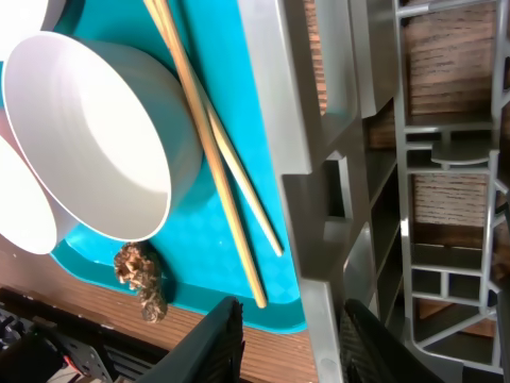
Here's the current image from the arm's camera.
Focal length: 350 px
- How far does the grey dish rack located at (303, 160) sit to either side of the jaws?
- The side offset from the fingertips to the grey dish rack located at (303, 160) works out to 3 mm right.
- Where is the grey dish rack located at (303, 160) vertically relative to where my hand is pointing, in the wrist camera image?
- In the gripper frame, the vertical correction needed to align with the grey dish rack located at (303, 160) is 50 mm up.
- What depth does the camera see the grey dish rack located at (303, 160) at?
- The camera sees the grey dish rack located at (303, 160) at a depth of 64 mm.
